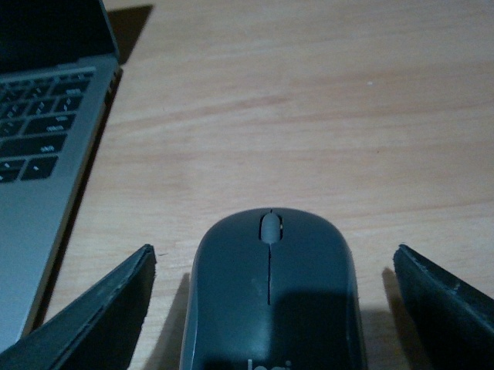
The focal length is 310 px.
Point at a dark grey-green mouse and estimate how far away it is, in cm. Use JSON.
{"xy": [270, 293], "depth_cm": 8.7}
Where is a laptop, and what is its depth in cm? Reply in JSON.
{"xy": [42, 162], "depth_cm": 16.4}
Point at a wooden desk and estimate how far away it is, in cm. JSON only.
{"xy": [309, 116], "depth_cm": 18.6}
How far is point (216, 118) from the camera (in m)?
0.192
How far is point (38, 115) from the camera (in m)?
0.193
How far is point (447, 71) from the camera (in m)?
0.200
